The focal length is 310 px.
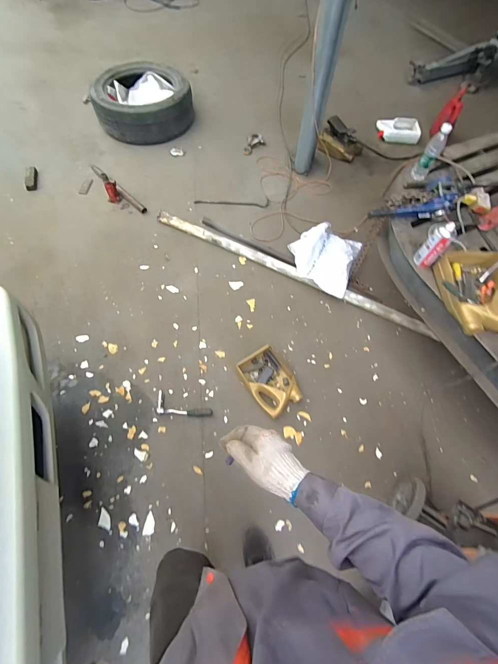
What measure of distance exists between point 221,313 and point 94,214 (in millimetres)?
1087

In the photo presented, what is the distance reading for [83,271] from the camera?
1.732m

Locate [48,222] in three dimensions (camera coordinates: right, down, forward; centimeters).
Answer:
(-123.5, -68.2, 186.1)

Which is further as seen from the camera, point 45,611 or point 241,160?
point 241,160

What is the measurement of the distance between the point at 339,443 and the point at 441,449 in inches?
17.86

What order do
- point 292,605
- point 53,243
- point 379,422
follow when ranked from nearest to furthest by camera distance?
point 292,605 → point 379,422 → point 53,243

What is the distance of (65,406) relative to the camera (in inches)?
53.90

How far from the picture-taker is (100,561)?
1158 millimetres

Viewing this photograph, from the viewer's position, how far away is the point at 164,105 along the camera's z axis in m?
2.052

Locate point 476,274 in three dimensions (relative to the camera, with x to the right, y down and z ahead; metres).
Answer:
(0.826, -0.213, 1.113)

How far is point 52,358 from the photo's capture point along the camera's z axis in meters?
1.469

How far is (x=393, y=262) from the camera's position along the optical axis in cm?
129.5

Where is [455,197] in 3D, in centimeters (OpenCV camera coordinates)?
(81.0, -53.2, 119.3)

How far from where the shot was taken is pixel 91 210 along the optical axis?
75.31 inches

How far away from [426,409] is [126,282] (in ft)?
5.437

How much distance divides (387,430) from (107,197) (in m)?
2.103

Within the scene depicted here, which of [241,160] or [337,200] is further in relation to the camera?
[241,160]

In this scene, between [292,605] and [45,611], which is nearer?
[292,605]

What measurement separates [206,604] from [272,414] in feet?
2.992

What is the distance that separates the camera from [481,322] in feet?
3.259

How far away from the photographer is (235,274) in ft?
5.690

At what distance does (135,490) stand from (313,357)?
0.973 meters

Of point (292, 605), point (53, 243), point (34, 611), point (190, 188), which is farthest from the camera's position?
point (190, 188)
